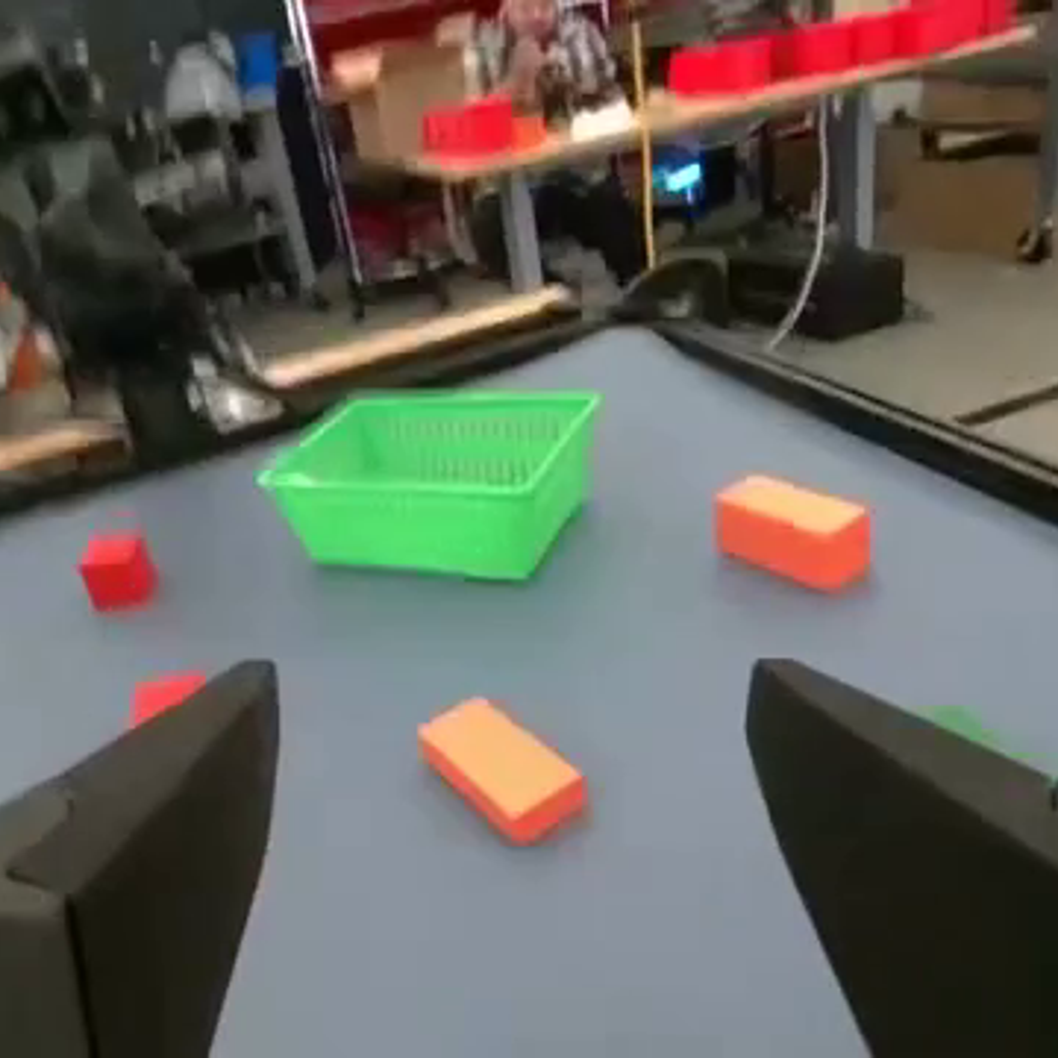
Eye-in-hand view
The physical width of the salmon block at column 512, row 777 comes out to 31 millimeters.
